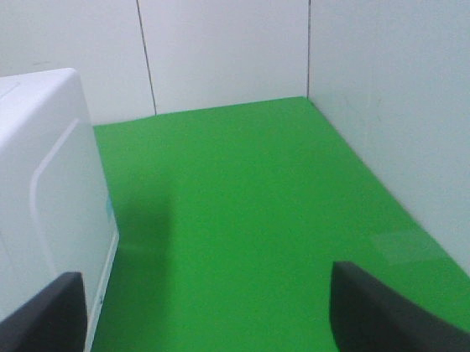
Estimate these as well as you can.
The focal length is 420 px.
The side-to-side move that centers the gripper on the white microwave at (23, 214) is 12.5 centimeters left.
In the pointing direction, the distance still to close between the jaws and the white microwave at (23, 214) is 17.8 centimeters.
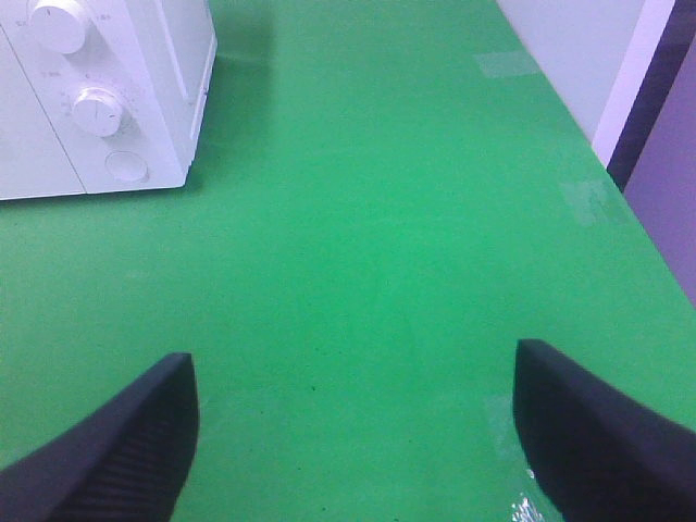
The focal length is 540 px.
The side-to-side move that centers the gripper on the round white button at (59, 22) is 19.4 centimeters left.
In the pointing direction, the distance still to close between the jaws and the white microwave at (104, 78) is 34.9 centimeters.
